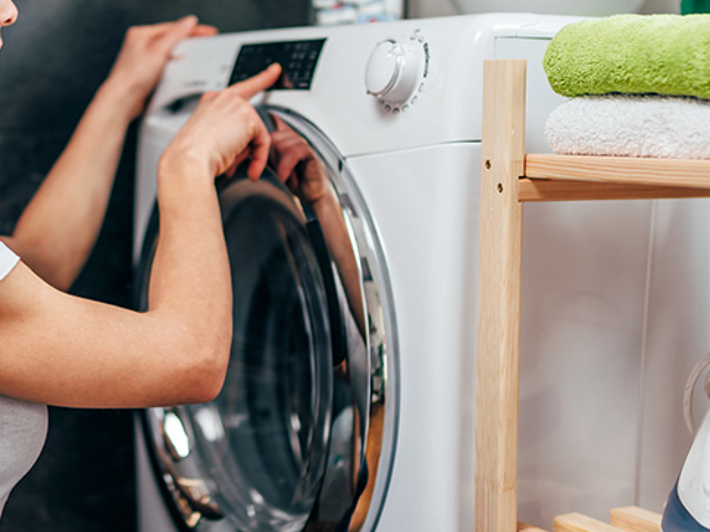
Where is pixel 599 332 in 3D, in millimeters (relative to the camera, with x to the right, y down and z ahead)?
(252, 70, 1428)

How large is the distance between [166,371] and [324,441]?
364mm

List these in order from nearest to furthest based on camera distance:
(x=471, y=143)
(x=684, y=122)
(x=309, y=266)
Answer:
(x=684, y=122) < (x=471, y=143) < (x=309, y=266)

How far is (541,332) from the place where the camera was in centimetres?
139

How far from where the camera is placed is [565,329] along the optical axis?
1.41 meters

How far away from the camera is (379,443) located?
4.60 ft

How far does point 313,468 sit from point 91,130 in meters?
0.57

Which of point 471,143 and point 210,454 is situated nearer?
point 471,143

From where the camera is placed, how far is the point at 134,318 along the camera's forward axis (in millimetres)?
1164

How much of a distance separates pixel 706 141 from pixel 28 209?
97cm

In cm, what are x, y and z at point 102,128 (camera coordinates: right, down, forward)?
(-34, -18, 179)

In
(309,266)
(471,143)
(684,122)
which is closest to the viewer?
(684,122)

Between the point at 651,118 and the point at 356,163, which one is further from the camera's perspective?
the point at 356,163

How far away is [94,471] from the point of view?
6.61ft

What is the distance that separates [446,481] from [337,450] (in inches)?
6.7

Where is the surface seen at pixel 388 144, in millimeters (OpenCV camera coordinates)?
(34, -124, 1391)

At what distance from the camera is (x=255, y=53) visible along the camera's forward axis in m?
1.62

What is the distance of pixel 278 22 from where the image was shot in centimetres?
212

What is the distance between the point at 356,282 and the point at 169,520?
0.58 meters

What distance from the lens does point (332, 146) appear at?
4.79 ft

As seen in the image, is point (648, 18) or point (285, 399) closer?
point (648, 18)

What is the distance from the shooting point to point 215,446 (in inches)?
69.7

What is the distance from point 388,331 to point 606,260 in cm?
24
